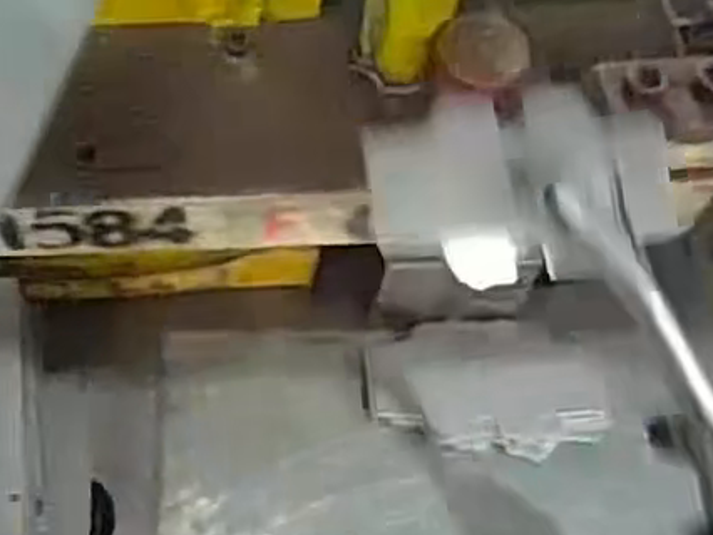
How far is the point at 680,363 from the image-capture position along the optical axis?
14.53 inches

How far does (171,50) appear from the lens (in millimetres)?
504

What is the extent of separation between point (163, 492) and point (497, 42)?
27.2cm

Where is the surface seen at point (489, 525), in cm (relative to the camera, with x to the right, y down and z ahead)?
(6.2, 12.3, 54.8)

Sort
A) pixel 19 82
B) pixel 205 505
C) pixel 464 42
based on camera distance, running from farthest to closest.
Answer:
pixel 205 505 → pixel 464 42 → pixel 19 82

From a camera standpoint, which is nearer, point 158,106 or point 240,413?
point 158,106

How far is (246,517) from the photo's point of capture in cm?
54.6

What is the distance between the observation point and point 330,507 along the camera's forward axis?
553mm

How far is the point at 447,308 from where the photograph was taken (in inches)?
23.03

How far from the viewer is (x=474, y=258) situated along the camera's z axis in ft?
1.313

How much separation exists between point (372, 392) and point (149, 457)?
0.388 feet

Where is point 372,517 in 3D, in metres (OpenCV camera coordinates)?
(0.007, 0.122, 0.551)

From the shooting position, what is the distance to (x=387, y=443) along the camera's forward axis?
565 millimetres

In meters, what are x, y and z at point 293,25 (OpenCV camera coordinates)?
(-0.030, -0.116, 0.516)

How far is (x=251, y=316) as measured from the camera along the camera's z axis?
0.584 metres

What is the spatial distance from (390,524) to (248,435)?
3.22 inches

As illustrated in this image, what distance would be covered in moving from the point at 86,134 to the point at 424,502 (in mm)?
243

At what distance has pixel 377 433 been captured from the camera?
56.7 centimetres

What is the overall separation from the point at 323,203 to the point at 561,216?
0.134 meters

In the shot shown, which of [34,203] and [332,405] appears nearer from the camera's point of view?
[34,203]

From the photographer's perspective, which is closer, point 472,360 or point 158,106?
point 158,106

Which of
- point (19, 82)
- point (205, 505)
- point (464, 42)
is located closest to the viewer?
point (19, 82)

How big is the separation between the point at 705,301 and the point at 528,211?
27.4 centimetres
